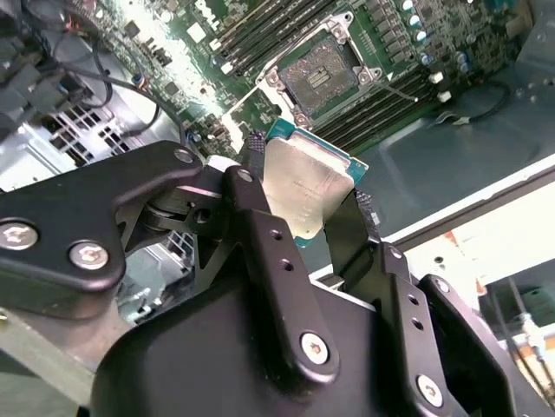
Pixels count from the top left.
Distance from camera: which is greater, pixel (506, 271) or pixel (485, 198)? pixel (506, 271)
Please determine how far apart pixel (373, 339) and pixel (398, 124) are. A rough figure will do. approximately 302 millimetres
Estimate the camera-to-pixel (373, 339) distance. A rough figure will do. approximately 82 millimetres
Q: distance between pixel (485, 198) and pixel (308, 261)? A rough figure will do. approximately 131 millimetres
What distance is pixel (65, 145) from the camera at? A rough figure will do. approximately 297 millimetres
